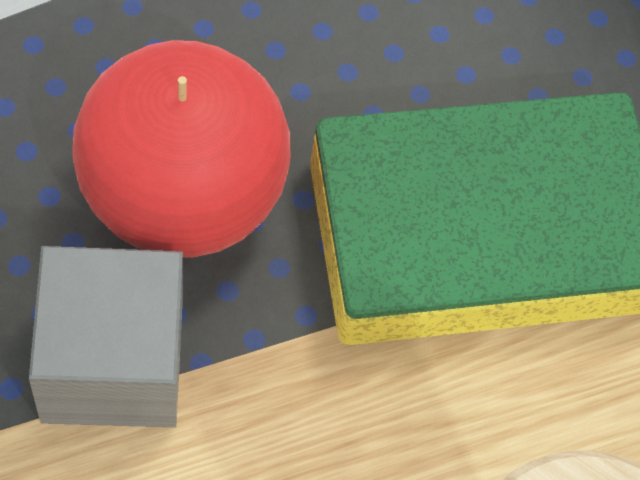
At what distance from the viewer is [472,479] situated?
0.47 meters

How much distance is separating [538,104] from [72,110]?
161 millimetres

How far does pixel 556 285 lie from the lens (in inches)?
18.63

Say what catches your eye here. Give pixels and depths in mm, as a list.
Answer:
- sponge (479, 216): 482 mm

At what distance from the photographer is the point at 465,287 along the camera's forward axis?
0.47 meters

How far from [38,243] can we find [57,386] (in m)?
0.07

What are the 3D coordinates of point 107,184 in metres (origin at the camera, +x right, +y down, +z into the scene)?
(-0.065, -0.017, 0.456)

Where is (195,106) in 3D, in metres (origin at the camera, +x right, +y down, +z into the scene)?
(-0.038, -0.040, 0.451)

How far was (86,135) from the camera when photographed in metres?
0.46

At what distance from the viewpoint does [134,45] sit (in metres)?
0.53

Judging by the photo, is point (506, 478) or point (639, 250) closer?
point (506, 478)

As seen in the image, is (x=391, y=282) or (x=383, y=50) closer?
(x=391, y=282)

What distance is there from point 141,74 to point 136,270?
6.0cm

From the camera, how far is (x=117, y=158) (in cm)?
45.1

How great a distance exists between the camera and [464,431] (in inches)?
18.92

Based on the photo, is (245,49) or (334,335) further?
(245,49)

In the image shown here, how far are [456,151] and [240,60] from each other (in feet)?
0.26

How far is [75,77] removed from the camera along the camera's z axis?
52.6 centimetres
